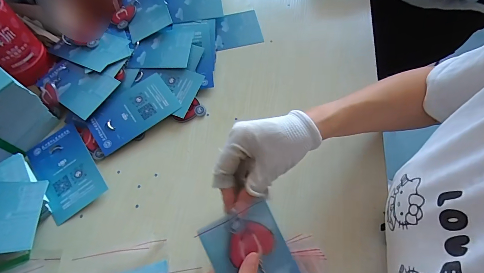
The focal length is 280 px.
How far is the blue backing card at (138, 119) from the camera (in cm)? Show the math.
Endpoints: (94, 137), (169, 87)
Real size: about 14.1 cm
Size in the image = sqrt((169 - 94)^2 + (137 - 87)^2) = 90 px
Distance from the camera = focal length * real size / size in the image = 280 * 14.1 / 90 = 43.9 cm
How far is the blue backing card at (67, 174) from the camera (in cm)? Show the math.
Endpoints: (46, 138), (83, 208)
Real size: about 11.7 cm
Size in the image = sqrt((83 - 46)^2 + (208 - 138)^2) = 79 px
Distance from the camera = focal length * real size / size in the image = 280 * 11.7 / 79 = 41.5 cm
